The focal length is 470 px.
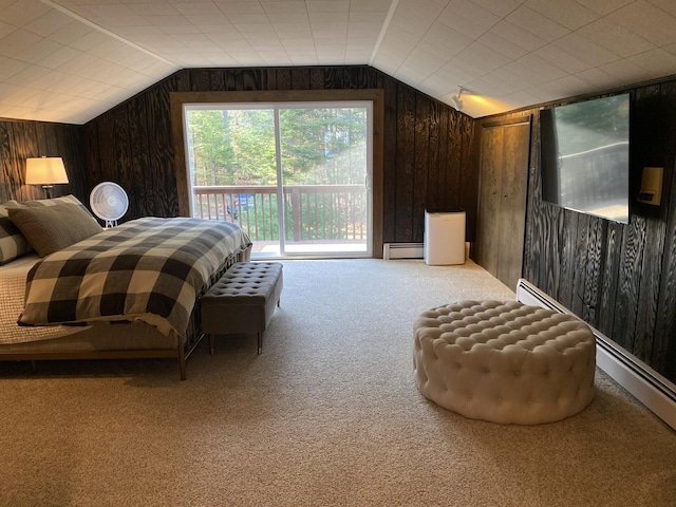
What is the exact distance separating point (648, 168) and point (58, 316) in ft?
11.2

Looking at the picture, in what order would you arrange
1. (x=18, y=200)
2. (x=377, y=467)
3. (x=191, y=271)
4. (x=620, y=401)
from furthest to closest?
(x=18, y=200)
(x=191, y=271)
(x=620, y=401)
(x=377, y=467)

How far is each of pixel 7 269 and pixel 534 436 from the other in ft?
10.5

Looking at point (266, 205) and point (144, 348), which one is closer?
point (144, 348)

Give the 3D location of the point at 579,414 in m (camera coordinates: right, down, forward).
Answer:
(1.25, 0.83, 2.44)

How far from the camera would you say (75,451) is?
2229mm

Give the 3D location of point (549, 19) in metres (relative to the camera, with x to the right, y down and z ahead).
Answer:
(1.02, -1.13, 2.27)

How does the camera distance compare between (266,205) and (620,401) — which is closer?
(620,401)

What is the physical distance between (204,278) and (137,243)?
21.2 inches

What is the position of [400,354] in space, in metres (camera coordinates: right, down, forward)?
(0.43, 0.69, 3.21)

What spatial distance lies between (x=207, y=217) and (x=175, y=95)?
160 cm

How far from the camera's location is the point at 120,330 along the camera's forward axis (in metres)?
2.84

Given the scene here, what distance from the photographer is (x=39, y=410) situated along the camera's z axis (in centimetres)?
259

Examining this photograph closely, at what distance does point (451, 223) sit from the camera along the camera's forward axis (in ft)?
18.0

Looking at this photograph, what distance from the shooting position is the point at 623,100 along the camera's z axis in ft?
8.07

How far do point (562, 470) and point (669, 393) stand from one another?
769 mm

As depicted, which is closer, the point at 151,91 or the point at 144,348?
the point at 144,348

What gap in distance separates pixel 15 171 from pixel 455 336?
13.9ft

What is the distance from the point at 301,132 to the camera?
19.1 ft

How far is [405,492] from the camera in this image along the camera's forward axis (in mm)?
1929

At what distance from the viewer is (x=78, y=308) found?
2.77 meters

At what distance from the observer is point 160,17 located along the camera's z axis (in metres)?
3.50

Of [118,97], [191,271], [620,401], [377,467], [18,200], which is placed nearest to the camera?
[377,467]
